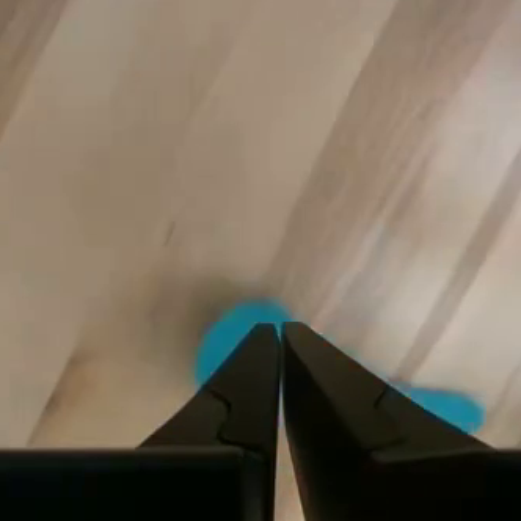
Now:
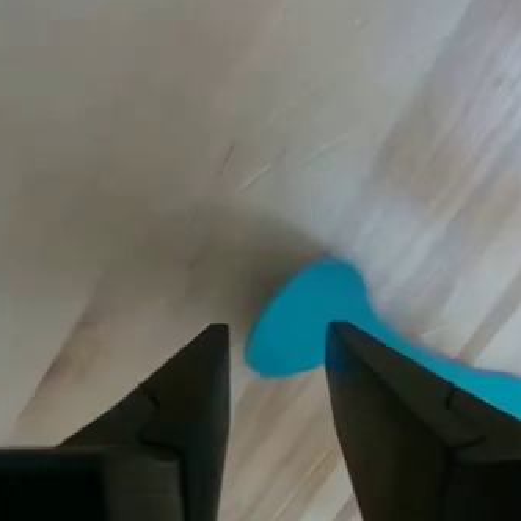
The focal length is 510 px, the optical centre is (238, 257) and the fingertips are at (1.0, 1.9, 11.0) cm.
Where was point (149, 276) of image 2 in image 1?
[118, 329]
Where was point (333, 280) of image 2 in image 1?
[269, 317]
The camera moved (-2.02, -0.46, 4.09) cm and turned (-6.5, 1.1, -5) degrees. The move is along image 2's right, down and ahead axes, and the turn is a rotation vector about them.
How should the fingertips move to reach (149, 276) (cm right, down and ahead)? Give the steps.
Match in image 1: (118, 329)
Lens distortion: small
With the camera's turn undone = (118, 329) rotated by (6.5, -1.1, 5) degrees = (105, 260)
Shift in x = 105 - 149 = -44 px
Pixels from centre = 105 - 238 = -133 px
Depth = (focal length * move right - pixels from centre * move ahead) / shift = (510 * (-2.02) - (-133) * 4.09) / (-44) = (-1030.2 - (-543.97)) / (-44) = -486.23 / (-44) = 11.1 cm
Right of the camera = (x - centre x) * depth / focal length = (149 - 238) * 11.1 / 510 = -1.9 cm
Down from the camera = (y - centre y) * depth / focal length = (276 - 257) * 11.1 / 510 = 0.4 cm
From the fingertips = (right, down, depth) - fingertips = (-1.9, 0.4, 11.1) - (1.0, 1.9, 11.0) = (-2.9, -1.5, 0.1) cm
Between the fingers? maybe
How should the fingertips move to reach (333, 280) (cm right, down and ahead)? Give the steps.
Match in image 1: (269, 317)
Lens distortion: small
With the camera's turn undone = (269, 317) rotated by (6.5, -1.1, 5) degrees = (256, 261)
Shift in x = 256 - 333 = -77 px
Pixels from centre = 256 - 238 = 18 px
Depth = (focal length * move right - pixels from centre * move ahead) / shift = (510 * (-2.02) - 18 * 4.09) / (-77) = (-1030.2 - 73.62) / (-77) = -1103.82 / (-77) = 14.3 cm
Right of the camera = (x - centre x) * depth / focal length = (333 - 238) * 14.3 / 510 = 2.7 cm
Down from the camera = (y - centre y) * depth / focal length = (280 - 257) * 14.3 / 510 = 0.6 cm
From the fingertips = (right, down, depth) - fingertips = (2.7, 0.6, 14.3) - (1.0, 1.9, 11.0) = (1.7, -1.3, 3.3) cm
Between the fingers? no
